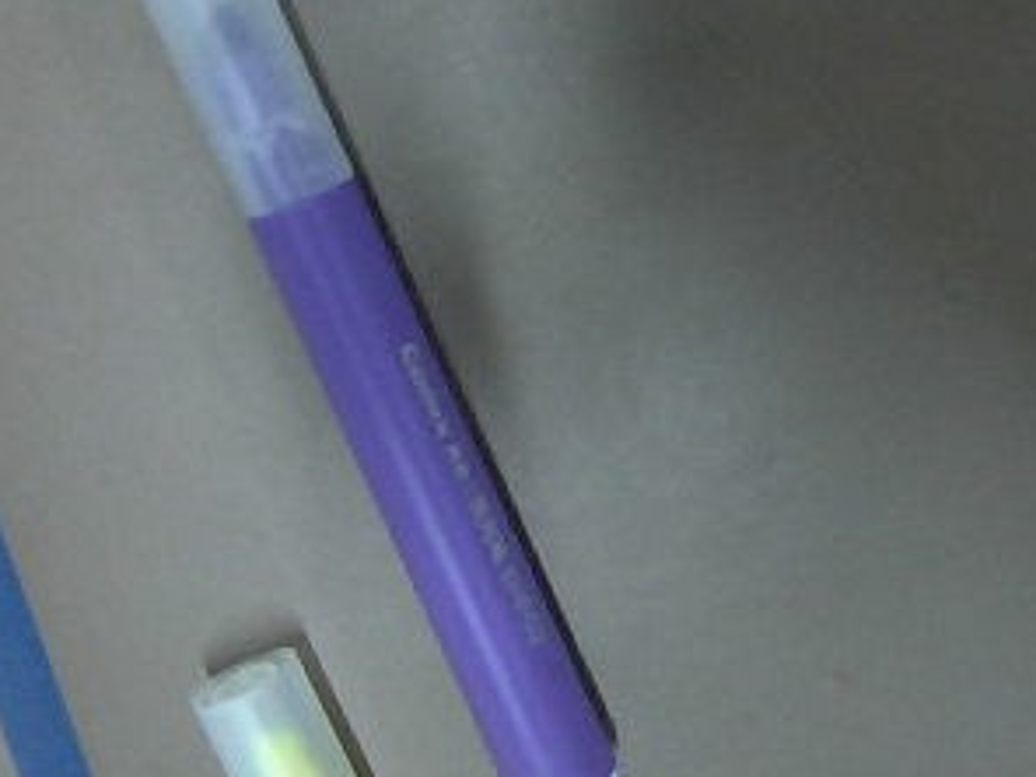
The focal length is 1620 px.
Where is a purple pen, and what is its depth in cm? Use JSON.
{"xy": [211, 1], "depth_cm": 20.2}
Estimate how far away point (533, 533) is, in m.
0.218
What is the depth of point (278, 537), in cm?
21.7
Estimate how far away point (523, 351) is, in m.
0.214
